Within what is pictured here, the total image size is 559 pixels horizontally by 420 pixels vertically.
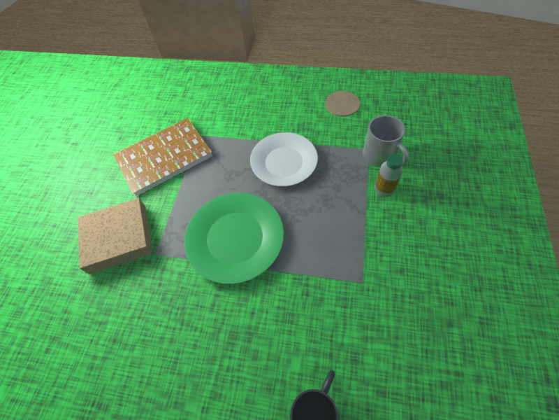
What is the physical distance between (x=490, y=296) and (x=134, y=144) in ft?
2.831

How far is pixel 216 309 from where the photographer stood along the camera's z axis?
0.656m

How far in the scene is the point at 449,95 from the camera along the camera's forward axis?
897mm

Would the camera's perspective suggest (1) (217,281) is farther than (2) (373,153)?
No

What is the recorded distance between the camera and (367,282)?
2.173ft

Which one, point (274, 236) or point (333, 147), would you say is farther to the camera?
point (333, 147)

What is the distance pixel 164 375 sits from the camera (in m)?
0.603

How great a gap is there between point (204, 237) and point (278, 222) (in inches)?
6.41

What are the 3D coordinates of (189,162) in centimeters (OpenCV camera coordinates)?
(-21.8, -11.4, 81.7)

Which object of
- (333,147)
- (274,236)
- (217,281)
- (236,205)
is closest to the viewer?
(217,281)

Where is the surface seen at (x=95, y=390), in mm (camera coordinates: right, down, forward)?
(-327, 320, 599)

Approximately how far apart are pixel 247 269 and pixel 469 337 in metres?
0.424

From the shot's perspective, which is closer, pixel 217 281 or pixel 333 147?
pixel 217 281

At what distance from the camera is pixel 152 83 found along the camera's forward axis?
1.001 meters

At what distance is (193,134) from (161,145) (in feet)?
0.279

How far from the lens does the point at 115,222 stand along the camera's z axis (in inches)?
28.60

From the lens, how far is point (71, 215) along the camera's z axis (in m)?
0.786

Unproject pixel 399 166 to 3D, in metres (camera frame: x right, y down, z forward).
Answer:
(0.239, -0.087, 0.673)

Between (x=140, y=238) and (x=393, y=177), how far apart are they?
1.767 ft

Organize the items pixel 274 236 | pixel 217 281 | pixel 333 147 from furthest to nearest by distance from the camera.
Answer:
pixel 333 147 > pixel 274 236 > pixel 217 281

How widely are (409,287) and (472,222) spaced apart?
0.208 metres

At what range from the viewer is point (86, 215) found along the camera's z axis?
0.739m

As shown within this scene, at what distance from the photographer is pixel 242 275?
671mm
